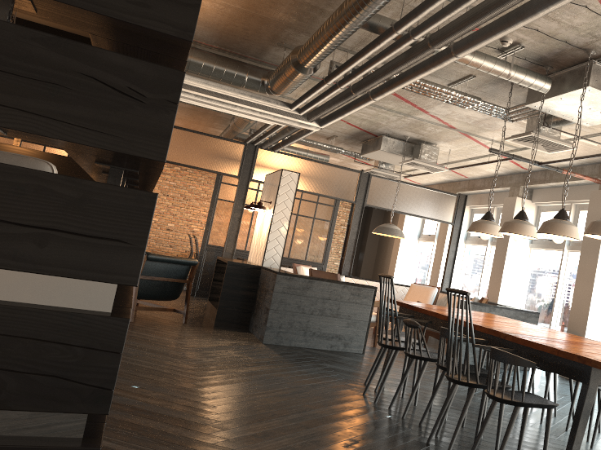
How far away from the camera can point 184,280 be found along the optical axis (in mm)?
9229

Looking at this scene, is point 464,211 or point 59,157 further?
point 464,211

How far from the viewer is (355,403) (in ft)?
18.1

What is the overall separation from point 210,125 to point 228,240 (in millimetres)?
2610

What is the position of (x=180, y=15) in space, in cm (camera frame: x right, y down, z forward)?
(-34, -65, 237)

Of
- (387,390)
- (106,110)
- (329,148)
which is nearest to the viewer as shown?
(106,110)

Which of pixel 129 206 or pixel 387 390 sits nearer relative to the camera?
pixel 129 206

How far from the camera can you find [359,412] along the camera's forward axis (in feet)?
16.9

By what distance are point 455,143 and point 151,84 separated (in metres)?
8.24

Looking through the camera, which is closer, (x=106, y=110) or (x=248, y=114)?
(x=106, y=110)

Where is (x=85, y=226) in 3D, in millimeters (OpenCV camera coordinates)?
(-584, 6, 2326)

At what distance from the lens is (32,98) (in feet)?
7.56

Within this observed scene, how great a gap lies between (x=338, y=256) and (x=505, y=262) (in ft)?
22.6

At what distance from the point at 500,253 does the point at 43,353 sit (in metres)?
10.0

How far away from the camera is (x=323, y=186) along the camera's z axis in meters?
12.7

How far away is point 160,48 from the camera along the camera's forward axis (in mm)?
2575

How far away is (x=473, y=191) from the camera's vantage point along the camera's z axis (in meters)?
13.4

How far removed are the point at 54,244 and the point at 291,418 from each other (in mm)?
2830

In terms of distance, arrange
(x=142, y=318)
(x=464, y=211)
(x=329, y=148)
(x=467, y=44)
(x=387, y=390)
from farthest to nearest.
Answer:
(x=464, y=211), (x=329, y=148), (x=142, y=318), (x=387, y=390), (x=467, y=44)

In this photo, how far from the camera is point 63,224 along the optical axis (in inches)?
91.2

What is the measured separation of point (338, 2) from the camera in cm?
568

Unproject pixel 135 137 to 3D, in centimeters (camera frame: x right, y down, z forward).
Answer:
(-46, -26, 235)

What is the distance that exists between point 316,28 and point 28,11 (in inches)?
166
